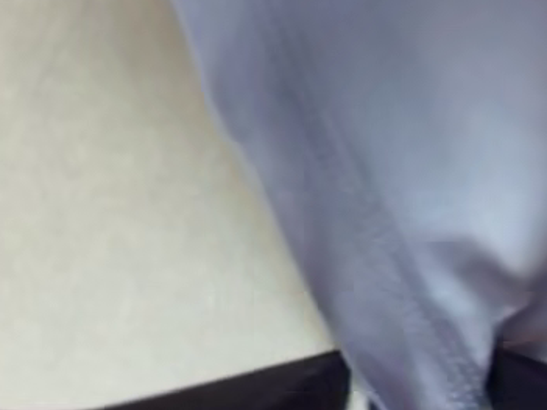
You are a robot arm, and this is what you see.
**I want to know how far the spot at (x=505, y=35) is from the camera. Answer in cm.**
I'd say 8.3 cm.

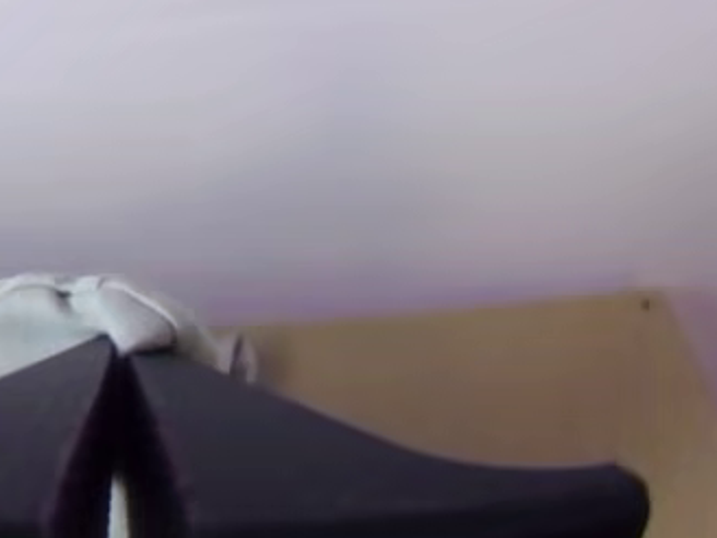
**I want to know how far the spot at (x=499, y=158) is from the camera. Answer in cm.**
I'd say 53.1 cm.

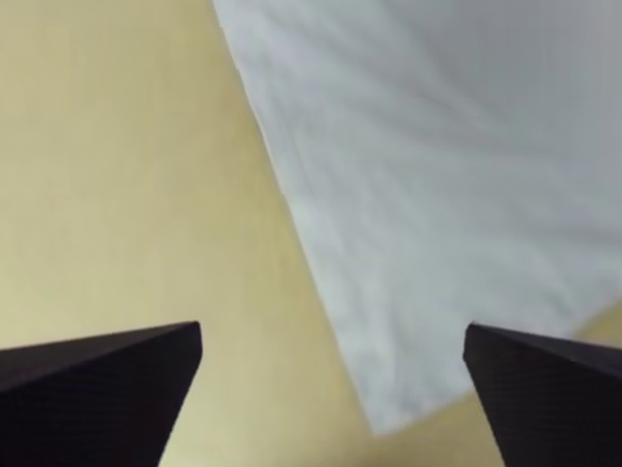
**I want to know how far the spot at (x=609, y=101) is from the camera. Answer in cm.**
I'd say 31.2 cm.

